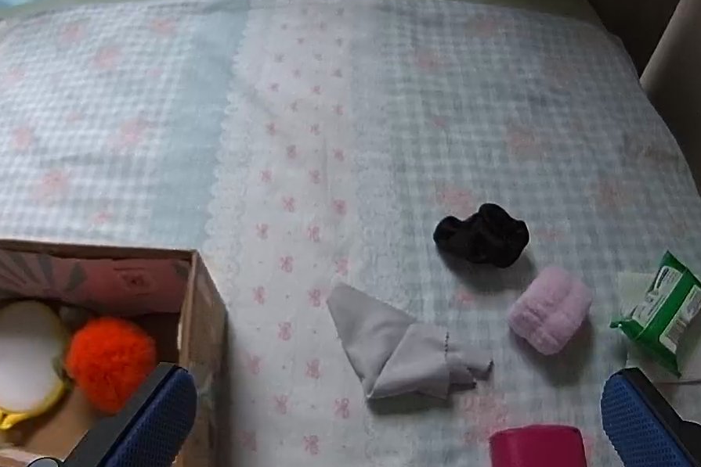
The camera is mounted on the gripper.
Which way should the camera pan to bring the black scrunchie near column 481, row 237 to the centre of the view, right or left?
Right
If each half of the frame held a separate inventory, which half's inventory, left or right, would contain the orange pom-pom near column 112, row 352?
Left
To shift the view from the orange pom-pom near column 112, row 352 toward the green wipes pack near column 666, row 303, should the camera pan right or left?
Right
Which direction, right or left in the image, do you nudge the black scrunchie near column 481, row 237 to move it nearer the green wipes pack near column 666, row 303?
Right
